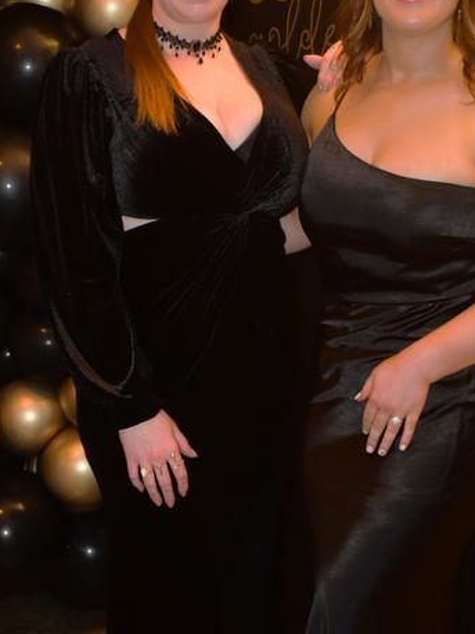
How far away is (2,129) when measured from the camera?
7.80ft

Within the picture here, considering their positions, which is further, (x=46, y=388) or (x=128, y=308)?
(x=46, y=388)

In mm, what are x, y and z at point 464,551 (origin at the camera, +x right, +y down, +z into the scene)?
(400, 414, 1760)

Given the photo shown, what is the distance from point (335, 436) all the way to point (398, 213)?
386 mm

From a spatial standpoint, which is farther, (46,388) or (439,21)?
(46,388)

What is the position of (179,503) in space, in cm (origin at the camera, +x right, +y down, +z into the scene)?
(-10, 31, 169)

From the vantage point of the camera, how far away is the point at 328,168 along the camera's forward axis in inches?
64.5

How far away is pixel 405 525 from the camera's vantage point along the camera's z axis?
1.63 m

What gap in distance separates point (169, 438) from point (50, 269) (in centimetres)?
33

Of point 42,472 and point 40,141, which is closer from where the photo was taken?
point 40,141

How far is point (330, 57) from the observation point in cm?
183

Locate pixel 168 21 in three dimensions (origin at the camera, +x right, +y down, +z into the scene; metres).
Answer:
(-0.11, -0.47, 1.64)

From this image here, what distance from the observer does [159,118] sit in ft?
5.09

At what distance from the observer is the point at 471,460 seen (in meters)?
1.65

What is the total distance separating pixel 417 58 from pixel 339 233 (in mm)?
304

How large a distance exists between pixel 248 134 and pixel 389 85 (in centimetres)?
25

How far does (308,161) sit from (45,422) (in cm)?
126

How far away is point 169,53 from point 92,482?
1.29 m

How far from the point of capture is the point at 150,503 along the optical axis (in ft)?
5.54

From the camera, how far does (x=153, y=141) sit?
1563 mm

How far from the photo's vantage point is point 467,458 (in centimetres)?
165
